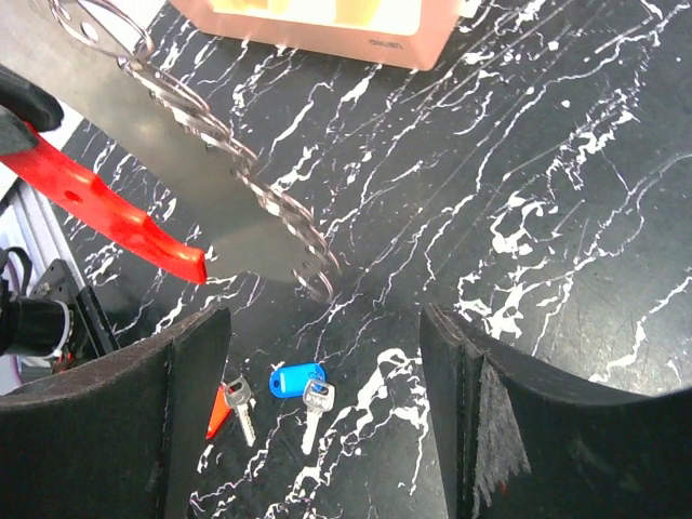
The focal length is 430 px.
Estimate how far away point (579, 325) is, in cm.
24.5
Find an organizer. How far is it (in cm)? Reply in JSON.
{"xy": [400, 32], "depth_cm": 31.0}
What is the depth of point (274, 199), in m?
0.137
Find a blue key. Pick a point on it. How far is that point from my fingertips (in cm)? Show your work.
Where the fingertips would meet: at (323, 311), depth ≈ 14.9 cm
Blue key: at (289, 378), depth ≈ 32.3 cm
Forward = object depth - fingertip depth = 32.3 - 14.9 = 17.4 cm
Right of the fingertips ≈ -3.6 cm
Down from the fingertips ≈ 7.1 cm
Distance = √(forward² + right² + down²) = √(17.4² + (-3.6)² + 7.1²) = 19.1 cm
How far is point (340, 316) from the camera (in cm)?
32.1
